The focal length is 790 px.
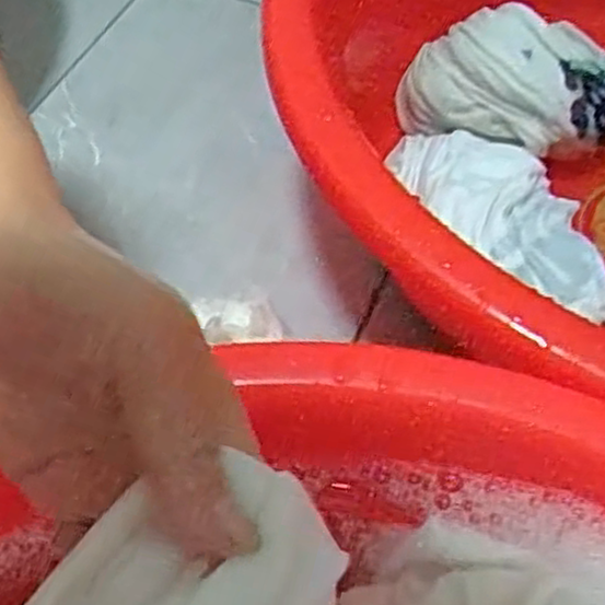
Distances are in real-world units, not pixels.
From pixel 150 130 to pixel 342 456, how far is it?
0.390 metres

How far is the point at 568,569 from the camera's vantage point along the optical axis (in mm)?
273

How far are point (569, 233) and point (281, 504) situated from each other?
0.276 metres

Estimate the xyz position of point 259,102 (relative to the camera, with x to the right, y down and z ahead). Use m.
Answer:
(-0.031, -0.144, 0.568)

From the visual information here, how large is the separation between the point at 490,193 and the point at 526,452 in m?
0.193

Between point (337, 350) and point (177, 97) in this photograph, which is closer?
point (337, 350)

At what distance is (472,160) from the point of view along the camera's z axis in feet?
1.503

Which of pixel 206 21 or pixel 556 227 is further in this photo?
pixel 206 21

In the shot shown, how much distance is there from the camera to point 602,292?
400mm

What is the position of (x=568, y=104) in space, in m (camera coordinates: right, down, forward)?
(0.158, -0.118, 0.466)

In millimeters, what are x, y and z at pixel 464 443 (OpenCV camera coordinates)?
(59, 51, 290)

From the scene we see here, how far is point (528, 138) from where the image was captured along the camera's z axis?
478mm

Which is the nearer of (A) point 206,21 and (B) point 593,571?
(B) point 593,571

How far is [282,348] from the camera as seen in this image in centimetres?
29.5

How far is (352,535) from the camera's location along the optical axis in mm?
297

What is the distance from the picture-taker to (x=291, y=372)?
296 mm

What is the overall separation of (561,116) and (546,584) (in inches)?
11.50

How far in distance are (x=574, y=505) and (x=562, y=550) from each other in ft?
0.052

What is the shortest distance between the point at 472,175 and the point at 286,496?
0.945ft

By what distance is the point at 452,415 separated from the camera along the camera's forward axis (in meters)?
0.288

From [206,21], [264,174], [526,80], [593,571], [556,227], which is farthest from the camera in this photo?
[206,21]

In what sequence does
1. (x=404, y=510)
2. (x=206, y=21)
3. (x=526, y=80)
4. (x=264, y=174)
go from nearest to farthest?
(x=404, y=510) < (x=526, y=80) < (x=264, y=174) < (x=206, y=21)

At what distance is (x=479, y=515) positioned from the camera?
0.290 m
